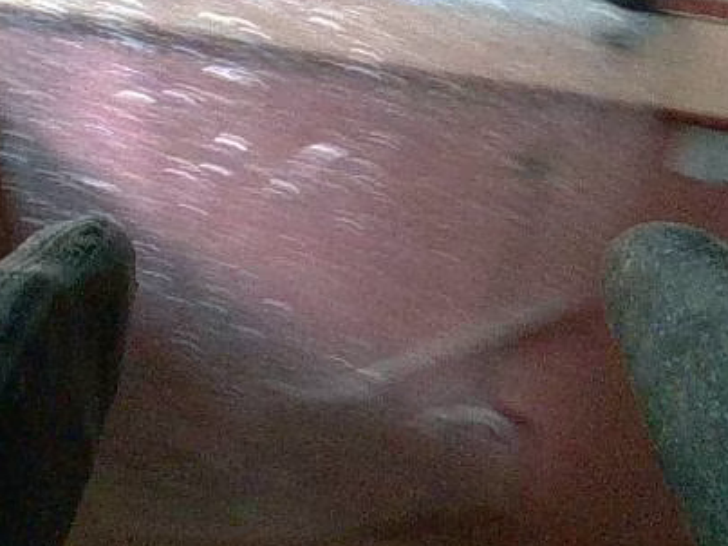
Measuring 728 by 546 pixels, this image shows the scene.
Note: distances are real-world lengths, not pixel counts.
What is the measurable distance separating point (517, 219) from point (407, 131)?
0.111 m

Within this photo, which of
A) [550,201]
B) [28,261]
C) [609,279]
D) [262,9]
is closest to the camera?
[28,261]

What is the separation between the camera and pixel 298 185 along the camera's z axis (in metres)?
0.556

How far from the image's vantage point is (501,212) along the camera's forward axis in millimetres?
560

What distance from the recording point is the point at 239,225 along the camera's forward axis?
58.0cm

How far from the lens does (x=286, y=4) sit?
0.480m

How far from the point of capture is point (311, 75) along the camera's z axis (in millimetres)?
506

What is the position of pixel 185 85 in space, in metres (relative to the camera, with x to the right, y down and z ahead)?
(-0.131, -0.137, 0.520)

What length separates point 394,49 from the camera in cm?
49.3

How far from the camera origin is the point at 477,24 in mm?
476

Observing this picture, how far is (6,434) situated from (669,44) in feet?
1.637

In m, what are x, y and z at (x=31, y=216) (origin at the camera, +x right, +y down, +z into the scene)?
(-0.285, -0.049, 0.607)

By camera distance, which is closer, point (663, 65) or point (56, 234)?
point (56, 234)

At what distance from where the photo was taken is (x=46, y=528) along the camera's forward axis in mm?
71

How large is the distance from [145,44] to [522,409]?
1.627 ft

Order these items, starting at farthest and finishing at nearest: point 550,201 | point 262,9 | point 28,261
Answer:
point 550,201 → point 262,9 → point 28,261

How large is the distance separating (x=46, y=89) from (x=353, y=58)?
242 millimetres

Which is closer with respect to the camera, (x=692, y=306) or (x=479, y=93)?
(x=692, y=306)

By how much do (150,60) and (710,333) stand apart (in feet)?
1.644

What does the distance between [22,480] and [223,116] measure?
487 millimetres

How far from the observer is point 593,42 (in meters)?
0.474

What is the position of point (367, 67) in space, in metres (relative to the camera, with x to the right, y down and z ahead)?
(0.002, -0.144, 0.503)
